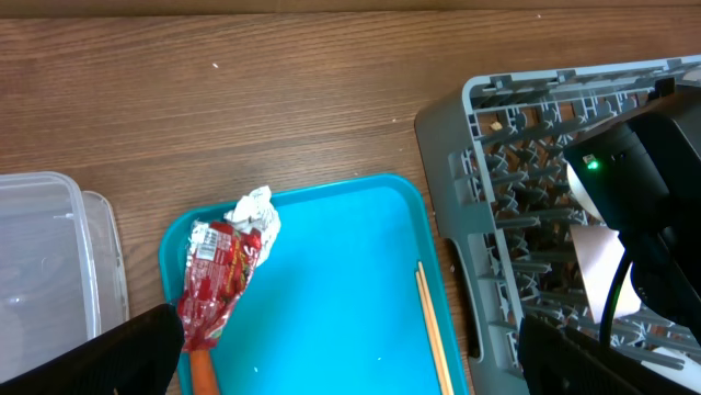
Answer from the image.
The red snack wrapper near <225, 250> doesn't move. Which direction in the frame, up or down, does the teal tray near <324, 335> have to travel to reach it?
A. up B. down
A
Does shifting the gripper rightward move it away from the red snack wrapper near <225, 250>?
A. No B. Yes
B
Would the teal tray near <324, 335> require a move to the left to line up with the stationary gripper?
A. No B. Yes
A
Suppose the gripper extends 53 centimeters forward. Do the fingertips end up beyond the point level with the red snack wrapper near <225, 250>?
A. Yes B. No
A
